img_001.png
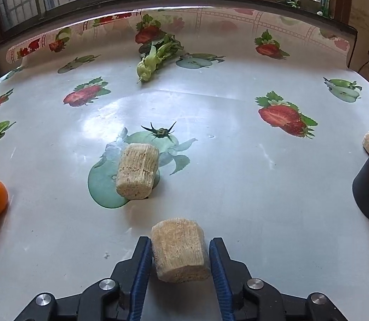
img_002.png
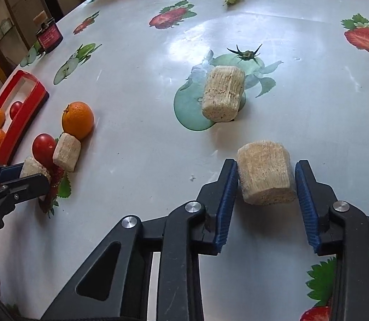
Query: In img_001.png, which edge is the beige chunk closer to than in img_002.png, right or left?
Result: Left
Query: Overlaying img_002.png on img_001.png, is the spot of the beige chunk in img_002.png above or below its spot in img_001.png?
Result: Above
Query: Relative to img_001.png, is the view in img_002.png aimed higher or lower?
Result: Lower
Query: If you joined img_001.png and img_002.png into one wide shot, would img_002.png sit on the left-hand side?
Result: Yes
